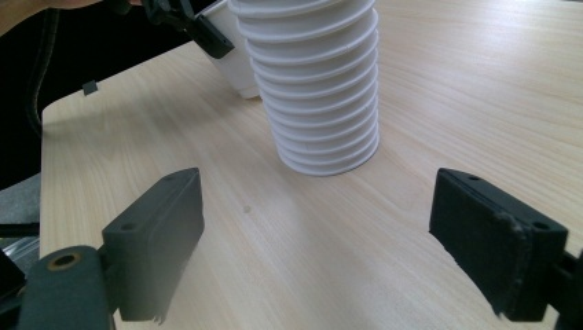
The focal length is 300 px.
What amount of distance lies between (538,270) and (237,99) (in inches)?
12.49

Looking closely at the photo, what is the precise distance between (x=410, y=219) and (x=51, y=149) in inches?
15.65

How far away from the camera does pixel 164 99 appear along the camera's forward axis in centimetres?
38.4

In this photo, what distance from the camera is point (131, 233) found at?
0.206ft

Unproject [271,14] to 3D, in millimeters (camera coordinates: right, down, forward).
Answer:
(-10, -77, 152)

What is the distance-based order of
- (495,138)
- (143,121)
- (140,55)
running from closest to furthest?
(495,138) → (143,121) → (140,55)

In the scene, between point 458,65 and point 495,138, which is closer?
point 495,138

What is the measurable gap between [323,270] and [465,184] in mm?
114

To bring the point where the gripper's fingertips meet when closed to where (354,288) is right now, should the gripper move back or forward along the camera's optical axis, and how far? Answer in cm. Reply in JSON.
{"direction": "forward", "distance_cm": 5.5}

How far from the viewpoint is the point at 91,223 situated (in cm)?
24.7

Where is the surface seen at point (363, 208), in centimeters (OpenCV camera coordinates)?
(5.0, 2.9, 20.3)

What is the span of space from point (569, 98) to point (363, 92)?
180mm

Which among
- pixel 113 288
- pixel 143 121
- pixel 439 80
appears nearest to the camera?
pixel 113 288

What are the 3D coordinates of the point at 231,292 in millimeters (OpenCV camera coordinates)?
(-36, 77, 181)

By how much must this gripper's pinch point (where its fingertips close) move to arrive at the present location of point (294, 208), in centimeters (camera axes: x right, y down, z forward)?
(-0.6, 2.2, 10.3)

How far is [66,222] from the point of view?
254mm

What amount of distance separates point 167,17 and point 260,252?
200mm

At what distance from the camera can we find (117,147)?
324 mm

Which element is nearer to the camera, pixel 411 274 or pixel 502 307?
pixel 502 307

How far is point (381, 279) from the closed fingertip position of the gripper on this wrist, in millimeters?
89

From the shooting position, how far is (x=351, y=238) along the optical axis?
18.9 cm

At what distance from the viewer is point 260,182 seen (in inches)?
9.50

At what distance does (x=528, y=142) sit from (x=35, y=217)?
1736 mm

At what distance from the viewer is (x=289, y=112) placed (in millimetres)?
195

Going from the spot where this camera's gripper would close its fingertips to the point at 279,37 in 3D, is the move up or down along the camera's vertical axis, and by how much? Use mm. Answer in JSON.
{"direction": "up", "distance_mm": 77}

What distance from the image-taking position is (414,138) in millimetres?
241

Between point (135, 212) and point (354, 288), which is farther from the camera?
point (354, 288)
